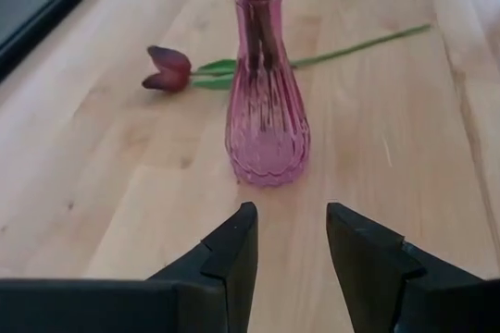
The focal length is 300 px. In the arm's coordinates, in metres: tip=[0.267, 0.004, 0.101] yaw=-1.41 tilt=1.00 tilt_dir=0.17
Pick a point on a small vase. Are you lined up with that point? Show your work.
Small vase: pixel (267, 121)
Going straight down, the gripper lands at: (284, 298)
Offset right in the picture ≈ -0.009 m
Offset up in the picture ≈ 0.098 m
Picture right, in the arm's axes = (cos(yaw), sin(yaw)) = (cos(-1.41), sin(-1.41)) = (0.160, -0.987)
Picture up, in the arm's axes = (-sin(yaw), cos(yaw)) = (0.987, 0.160)
Move = offset right * picture right + offset up * picture up = -0.009 * (0.160, -0.987) + 0.098 * (0.987, 0.160) = (0.095, 0.025) m
Goal = tip + move = (0.267, 0.004) + (0.095, 0.025) = (0.362, 0.029) m
Distance to move = sqrt(0.095^2 + 0.025^2) = 0.098 m
Lined up (within 0.02 m)? 0.098 >= 0.02, so no
